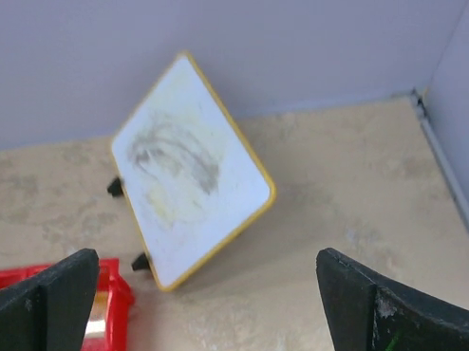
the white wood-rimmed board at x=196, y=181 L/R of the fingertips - left
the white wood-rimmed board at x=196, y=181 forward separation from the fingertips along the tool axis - 263 millimeters
